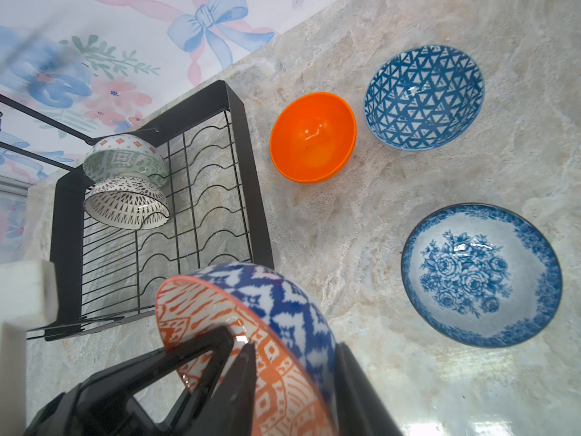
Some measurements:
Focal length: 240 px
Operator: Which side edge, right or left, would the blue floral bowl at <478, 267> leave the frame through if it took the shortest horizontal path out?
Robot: Right
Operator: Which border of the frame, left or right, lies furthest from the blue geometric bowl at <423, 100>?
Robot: Left
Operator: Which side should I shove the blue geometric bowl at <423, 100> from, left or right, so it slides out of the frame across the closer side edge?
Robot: Left
